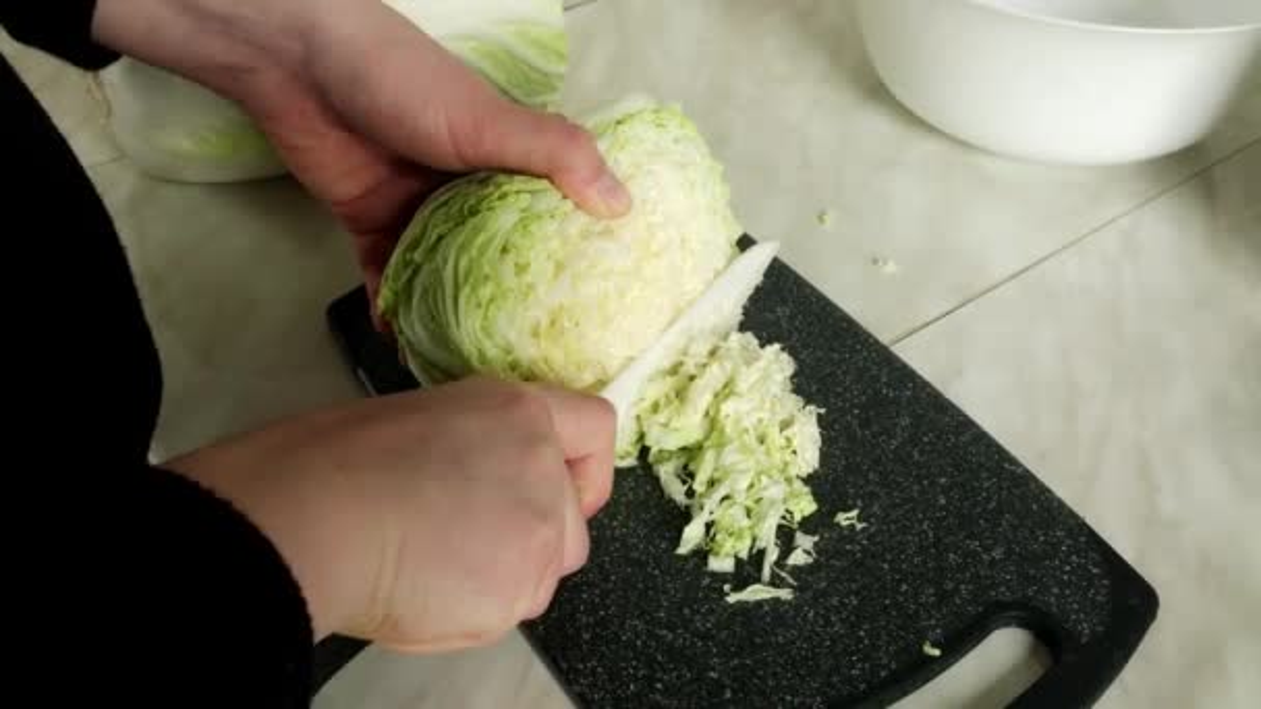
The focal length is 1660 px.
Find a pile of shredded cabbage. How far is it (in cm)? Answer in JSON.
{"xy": [731, 448], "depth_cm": 65.9}
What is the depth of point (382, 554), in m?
0.523
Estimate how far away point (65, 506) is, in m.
0.471
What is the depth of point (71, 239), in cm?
59.0
